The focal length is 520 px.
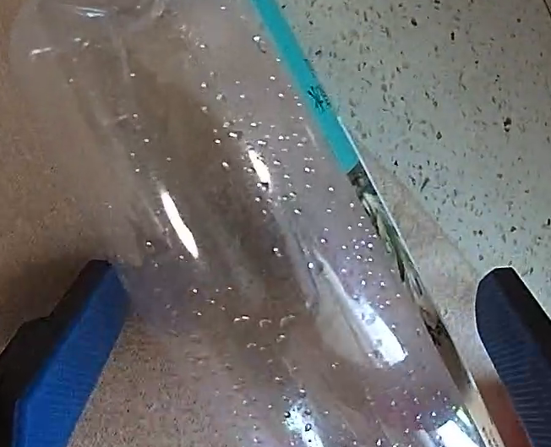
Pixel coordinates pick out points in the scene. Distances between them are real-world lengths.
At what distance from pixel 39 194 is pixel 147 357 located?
0.045m

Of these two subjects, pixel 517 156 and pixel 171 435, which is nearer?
pixel 171 435

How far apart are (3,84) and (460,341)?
0.154m

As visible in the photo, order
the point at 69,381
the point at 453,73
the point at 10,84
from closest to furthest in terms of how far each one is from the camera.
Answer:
the point at 69,381
the point at 10,84
the point at 453,73

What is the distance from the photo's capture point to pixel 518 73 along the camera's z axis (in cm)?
21.7

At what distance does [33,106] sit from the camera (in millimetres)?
111

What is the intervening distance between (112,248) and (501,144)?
0.534ft

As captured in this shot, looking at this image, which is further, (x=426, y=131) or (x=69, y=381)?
(x=426, y=131)

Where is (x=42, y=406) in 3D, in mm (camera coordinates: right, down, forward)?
(-38, 31, 76)

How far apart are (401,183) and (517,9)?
13.0cm

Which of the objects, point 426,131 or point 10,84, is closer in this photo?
point 10,84

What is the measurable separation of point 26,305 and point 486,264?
0.518 ft

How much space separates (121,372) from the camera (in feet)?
0.382

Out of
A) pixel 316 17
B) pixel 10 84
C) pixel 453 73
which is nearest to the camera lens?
pixel 10 84

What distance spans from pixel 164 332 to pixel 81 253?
26 millimetres

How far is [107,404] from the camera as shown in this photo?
0.374ft

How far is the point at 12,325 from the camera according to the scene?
10.7cm

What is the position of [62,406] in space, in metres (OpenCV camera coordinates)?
(-0.038, 0.034, 0.084)

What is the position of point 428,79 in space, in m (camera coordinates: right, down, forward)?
(0.059, -0.055, 0.189)

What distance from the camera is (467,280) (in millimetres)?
178

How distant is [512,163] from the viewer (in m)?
0.204

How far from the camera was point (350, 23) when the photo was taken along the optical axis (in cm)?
17.5

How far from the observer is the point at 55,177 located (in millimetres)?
114
